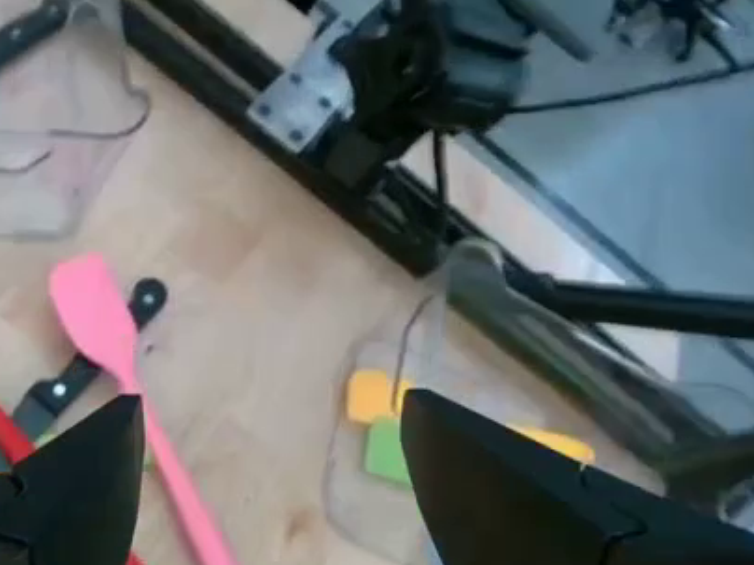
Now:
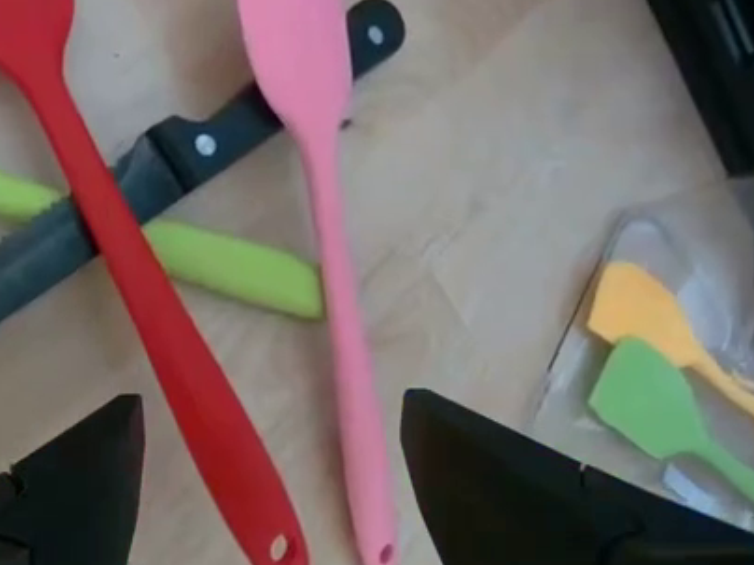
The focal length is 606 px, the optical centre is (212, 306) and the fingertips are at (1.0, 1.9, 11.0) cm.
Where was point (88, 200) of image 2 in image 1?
[0, 437]
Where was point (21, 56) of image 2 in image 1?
out of view
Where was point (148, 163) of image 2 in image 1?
[31, 407]
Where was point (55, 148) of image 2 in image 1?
out of view
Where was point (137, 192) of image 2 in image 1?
[28, 425]
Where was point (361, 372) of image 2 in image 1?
[184, 491]
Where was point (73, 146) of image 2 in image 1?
out of view
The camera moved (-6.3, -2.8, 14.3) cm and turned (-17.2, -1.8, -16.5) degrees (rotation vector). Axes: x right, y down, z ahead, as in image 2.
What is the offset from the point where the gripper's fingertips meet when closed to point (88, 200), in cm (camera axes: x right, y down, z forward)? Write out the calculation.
Same point in image 1: (0, 437)
Lens distortion: too large to triangulate
Depth ≈ 14.9 cm
Right of the camera = (x − centre x) × depth / focal length = (88 − 212) × 14.9 / 606 = -3.0 cm
Down from the camera = (y − centre y) × depth / focal length = (200 − 306) × 14.9 / 606 = -2.6 cm
Offset = (right, down, depth) − fingertips = (-3.0, -2.6, 14.9) − (1.0, 1.9, 11.0) = (-4.0, -4.5, 3.9) cm
Between the fingers? no
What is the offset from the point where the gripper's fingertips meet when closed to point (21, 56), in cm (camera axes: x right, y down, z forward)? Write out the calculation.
Same point in image 1: out of view, so can't triangulate
Depth ≈ 15.4 cm
Right of the camera = (x − centre x) × depth / focal length = (21 − 212) × 15.4 / 606 = -4.9 cm
Down from the camera = (y − centre y) × depth / focal length = (56 − 306) × 15.4 / 606 = -6.4 cm
Offset = (right, down, depth) − fingertips = (-4.9, -6.4, 15.4) − (1.0, 1.9, 11.0) = (-5.9, -8.3, 4.4) cm
Between the fingers? no
